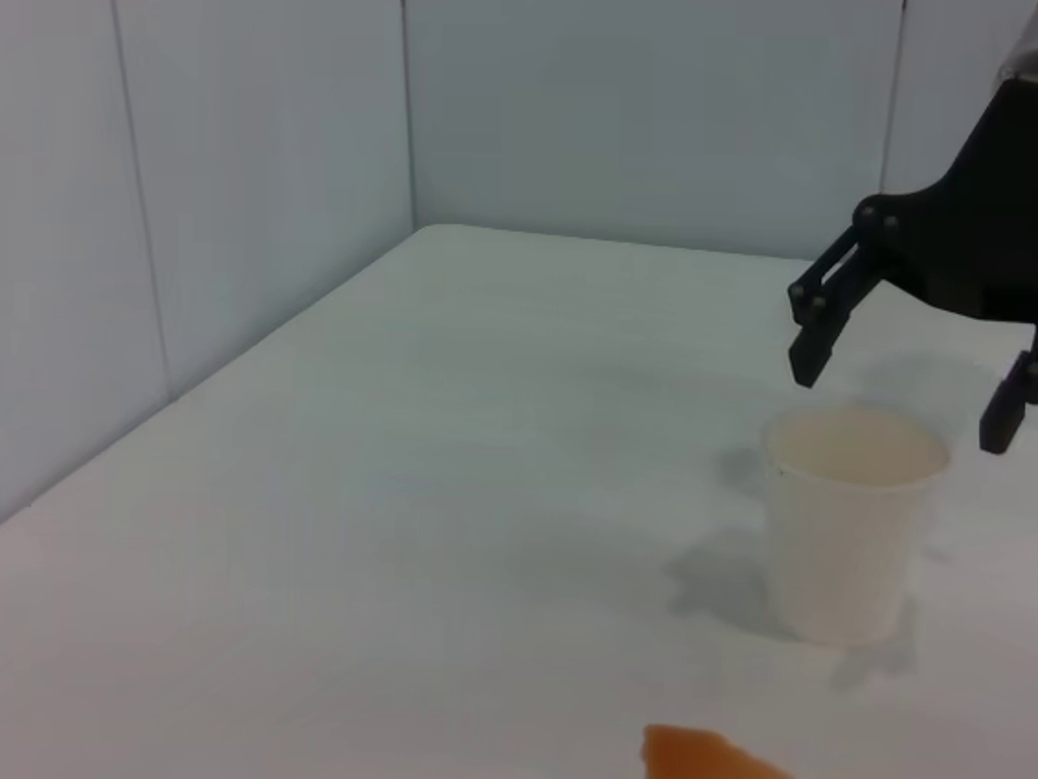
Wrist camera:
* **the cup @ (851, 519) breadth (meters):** 0.06
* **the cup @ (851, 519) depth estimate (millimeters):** 422
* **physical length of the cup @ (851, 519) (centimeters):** 10
